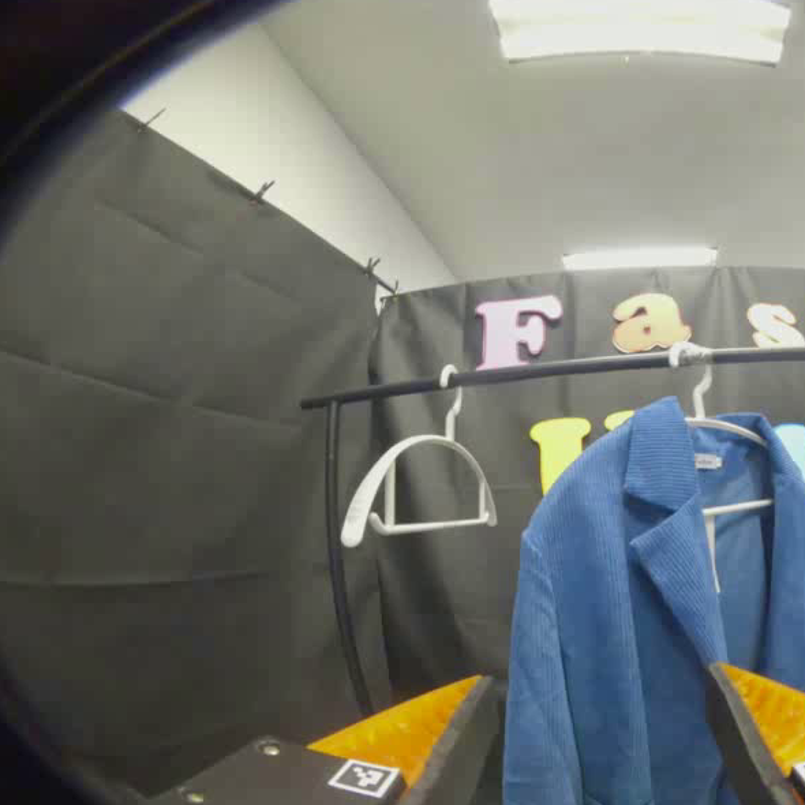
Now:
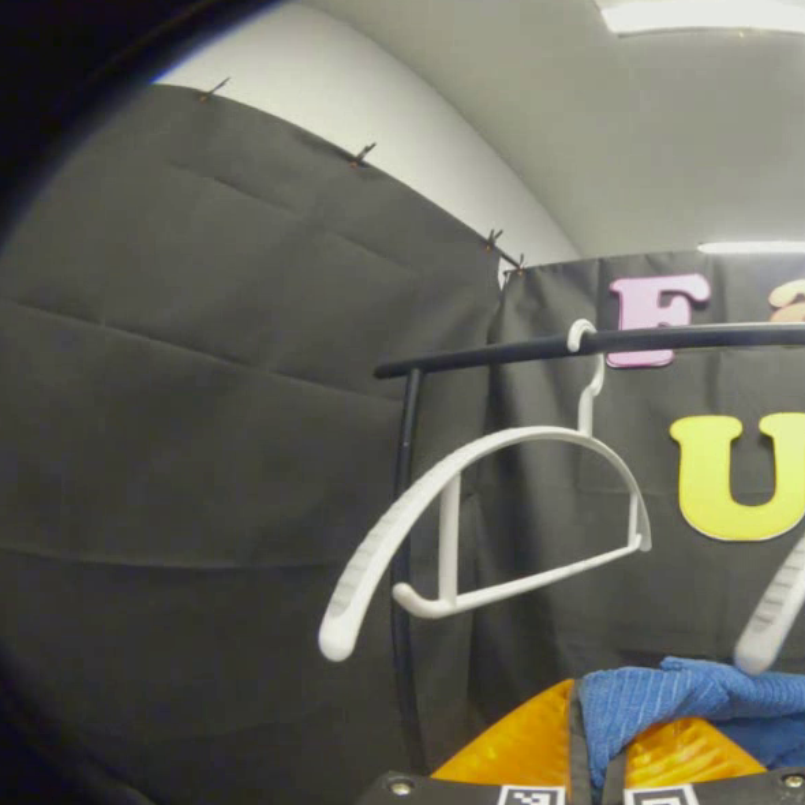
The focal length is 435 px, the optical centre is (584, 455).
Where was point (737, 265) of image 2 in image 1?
[588, 282]
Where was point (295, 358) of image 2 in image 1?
[211, 390]
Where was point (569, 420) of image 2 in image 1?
[439, 430]
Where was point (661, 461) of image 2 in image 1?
[523, 460]
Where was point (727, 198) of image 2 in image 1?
[589, 213]
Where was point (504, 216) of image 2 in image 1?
[384, 244]
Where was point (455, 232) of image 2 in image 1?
[337, 264]
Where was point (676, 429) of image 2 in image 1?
[535, 431]
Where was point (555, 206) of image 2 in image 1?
[434, 231]
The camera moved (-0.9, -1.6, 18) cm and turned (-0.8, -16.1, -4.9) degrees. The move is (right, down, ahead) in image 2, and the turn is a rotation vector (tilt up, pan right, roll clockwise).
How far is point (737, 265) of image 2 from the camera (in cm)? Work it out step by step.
In image 1: (588, 282)
Lens distortion: too large to triangulate
Depth ≈ 108.0 cm
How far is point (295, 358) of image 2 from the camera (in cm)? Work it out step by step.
In image 1: (211, 390)
Lens distortion: too large to triangulate
Depth ≈ 70.9 cm
